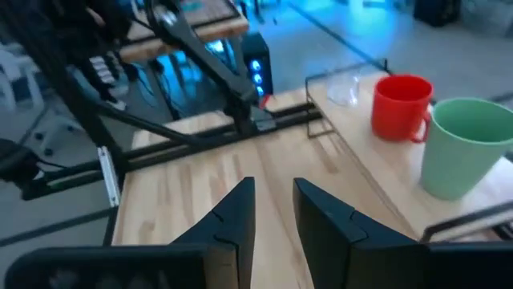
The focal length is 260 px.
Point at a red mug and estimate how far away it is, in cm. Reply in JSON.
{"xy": [403, 91], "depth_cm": 44.6}
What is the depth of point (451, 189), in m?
0.34
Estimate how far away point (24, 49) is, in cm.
50.2
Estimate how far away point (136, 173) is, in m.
0.72
